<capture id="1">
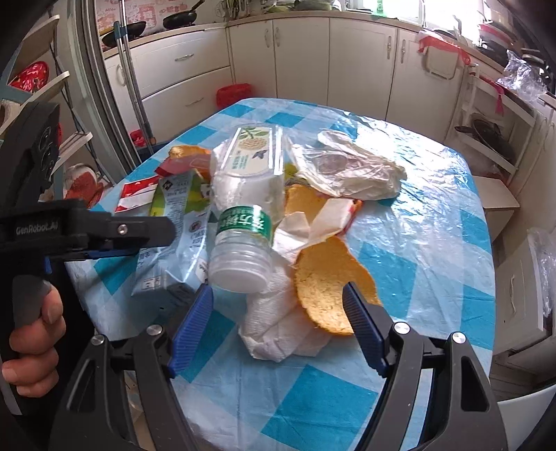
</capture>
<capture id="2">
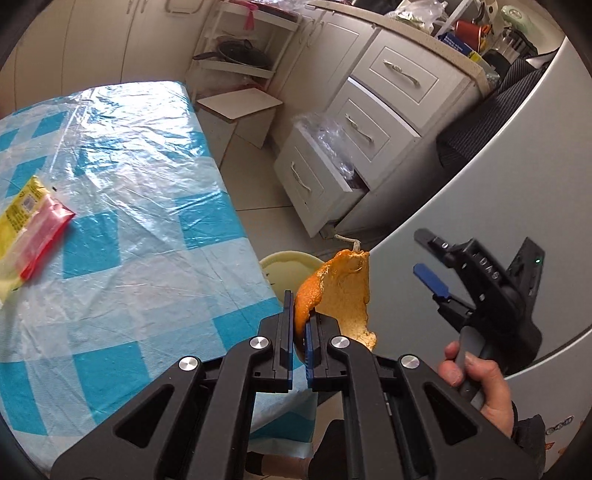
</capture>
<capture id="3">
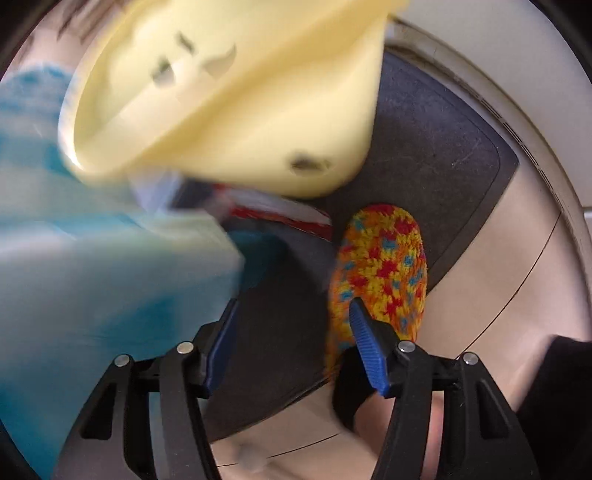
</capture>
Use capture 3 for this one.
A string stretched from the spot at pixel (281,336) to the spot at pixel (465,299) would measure 258 mm.
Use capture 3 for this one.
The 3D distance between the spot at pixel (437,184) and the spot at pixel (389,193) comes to 67 mm.
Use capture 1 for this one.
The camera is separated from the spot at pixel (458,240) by 165 mm.
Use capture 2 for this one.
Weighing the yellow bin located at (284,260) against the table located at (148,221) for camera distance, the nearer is the table.
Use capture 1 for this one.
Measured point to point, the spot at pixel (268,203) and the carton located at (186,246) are 63 mm apart.
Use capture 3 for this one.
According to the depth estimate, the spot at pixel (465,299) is 224 mm from the camera.
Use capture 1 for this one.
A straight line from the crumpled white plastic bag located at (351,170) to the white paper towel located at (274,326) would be 162 mm long.
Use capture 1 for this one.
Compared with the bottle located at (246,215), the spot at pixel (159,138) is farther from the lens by 916 mm.
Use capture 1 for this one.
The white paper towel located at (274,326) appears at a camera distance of 126 mm.
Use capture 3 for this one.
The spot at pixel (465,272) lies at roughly 228 mm from the camera.
